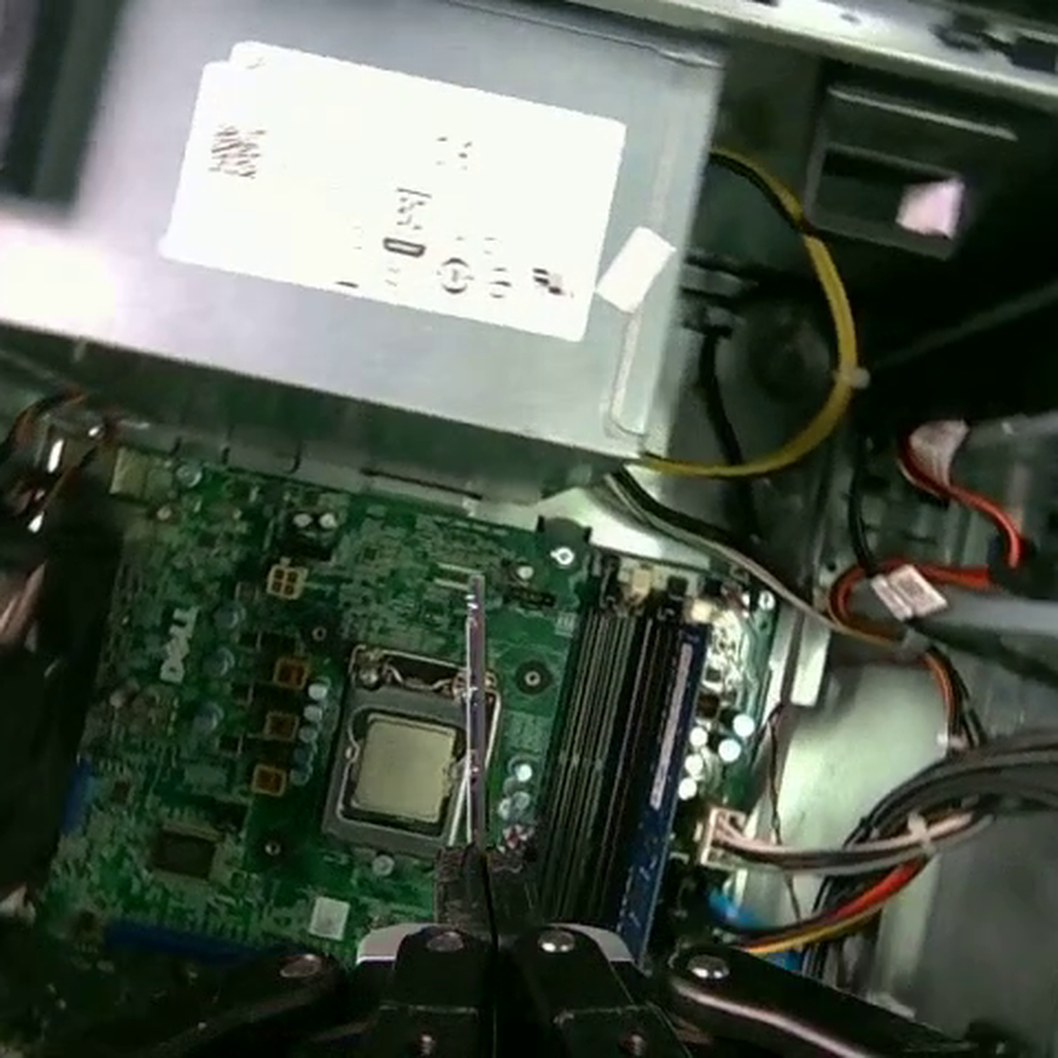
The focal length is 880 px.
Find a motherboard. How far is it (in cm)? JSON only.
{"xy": [267, 799], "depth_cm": 29.9}
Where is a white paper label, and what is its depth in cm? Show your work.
Position in the image: (347, 177)
Endpoints: (188, 145), (606, 235)
Size in pixels = sqrt((606 - 188)**2 + (235 - 145)**2) = 428 px
Real size ~ 7.9 cm
Distance from the camera = focal length * real size / size in pixels = 880 * 7.9 / 428 = 16.2 cm
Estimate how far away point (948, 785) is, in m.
0.252
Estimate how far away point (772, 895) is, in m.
0.306
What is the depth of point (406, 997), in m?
0.095
